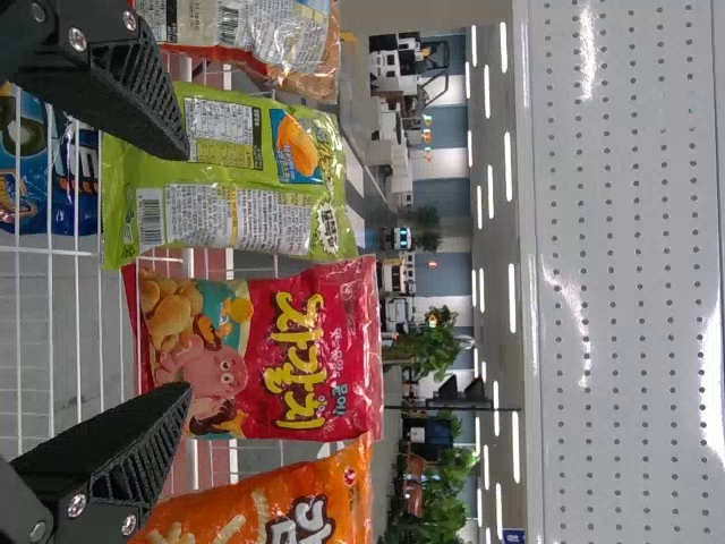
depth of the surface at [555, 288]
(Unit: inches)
~16.7 inches.
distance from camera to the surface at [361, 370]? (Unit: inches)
~16.3 inches.
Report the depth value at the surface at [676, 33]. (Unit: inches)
~16.4 inches.
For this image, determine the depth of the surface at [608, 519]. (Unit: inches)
~16.1 inches.
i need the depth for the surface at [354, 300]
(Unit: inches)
~16.2 inches.
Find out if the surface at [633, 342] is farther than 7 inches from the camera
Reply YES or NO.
YES.
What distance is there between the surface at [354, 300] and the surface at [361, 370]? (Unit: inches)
~2.5 inches.
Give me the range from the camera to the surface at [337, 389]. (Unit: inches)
~15.7 inches.
